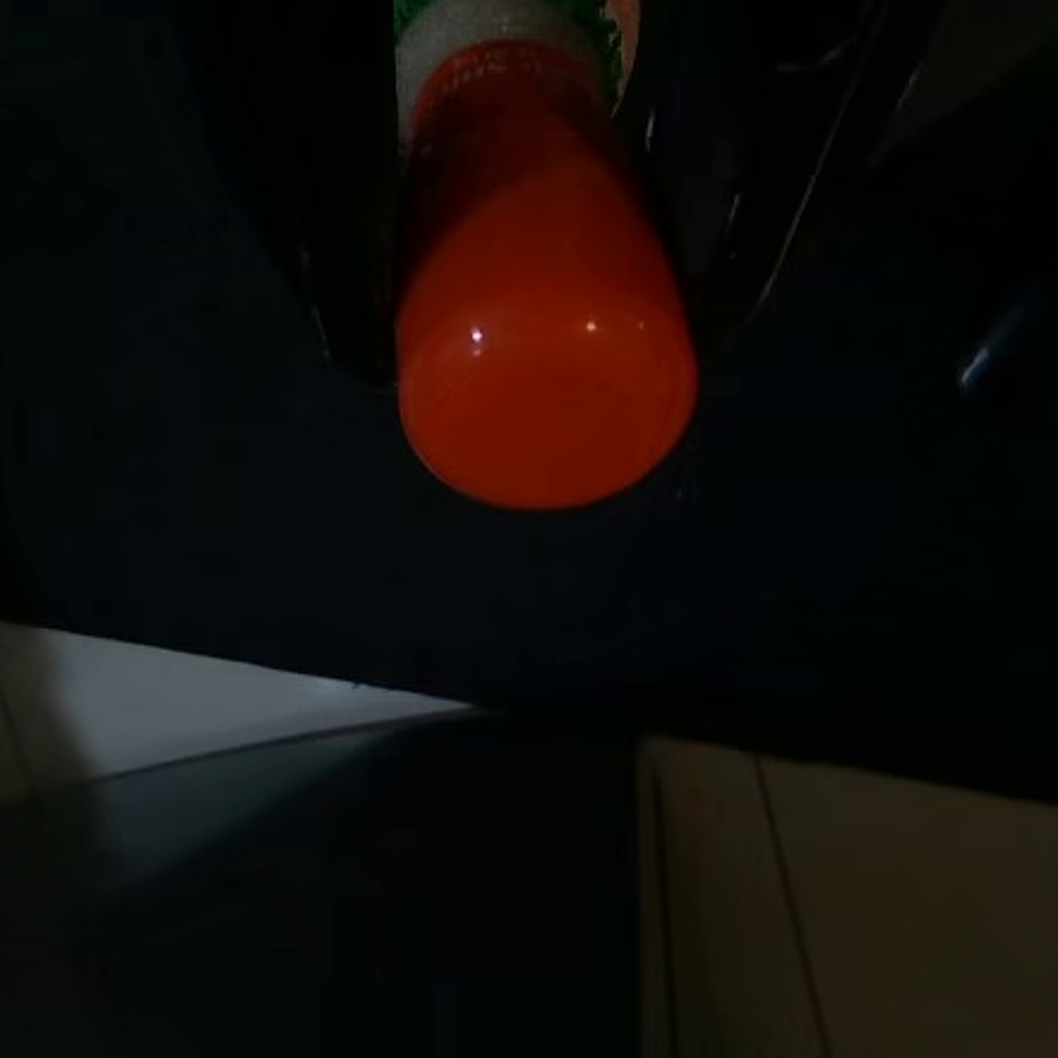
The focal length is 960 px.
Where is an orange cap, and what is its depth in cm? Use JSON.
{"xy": [540, 327], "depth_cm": 6.9}
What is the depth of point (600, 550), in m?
0.68
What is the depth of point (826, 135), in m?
0.07
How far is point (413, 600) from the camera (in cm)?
70.6
